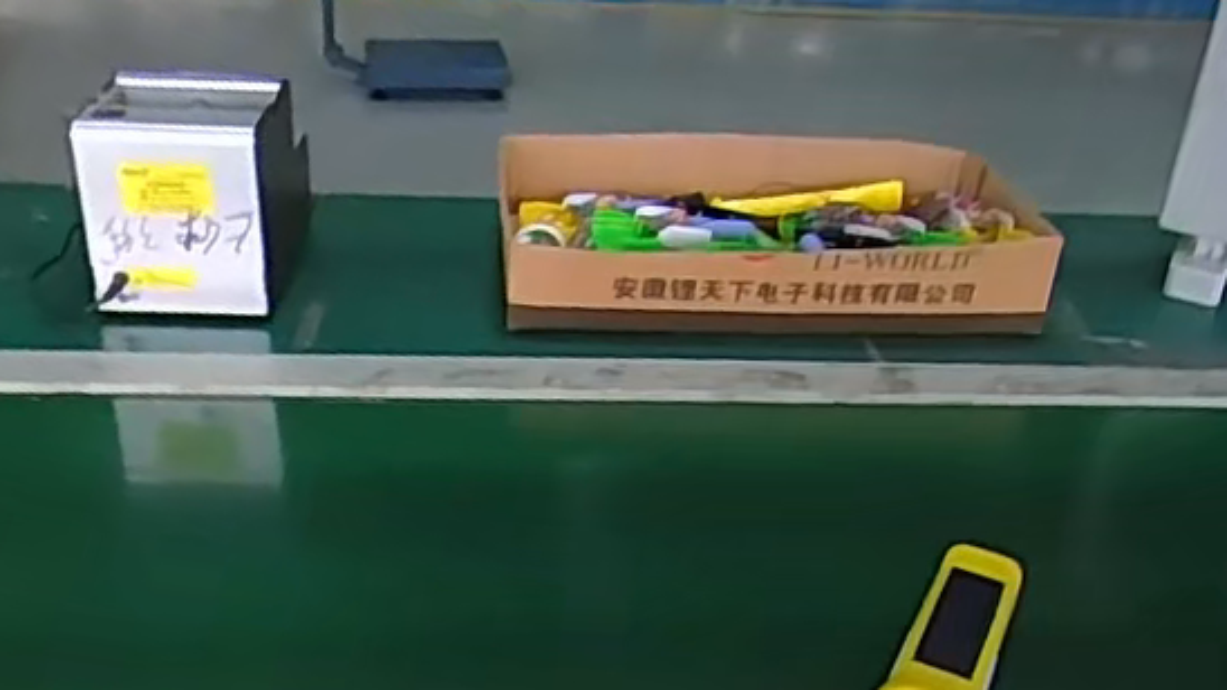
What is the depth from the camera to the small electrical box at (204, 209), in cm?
94.9
